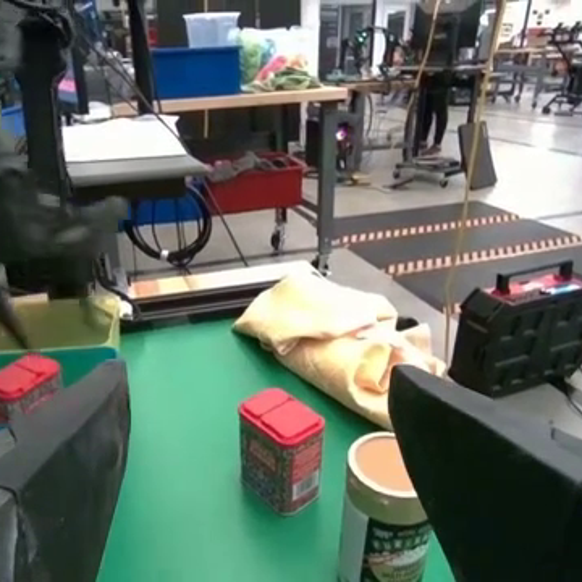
Compute the real length of the red packet. Answer in mm. Tell me briefly.
Best guess, 104 mm.

open gripper how much for the red packet? Answer in mm. Tell me briefly.
72 mm wide.

How far is the red packet at [277, 450] to the tan-lid jar at [390, 501]? Answer in mm. Tell me briefly.
It's about 115 mm.

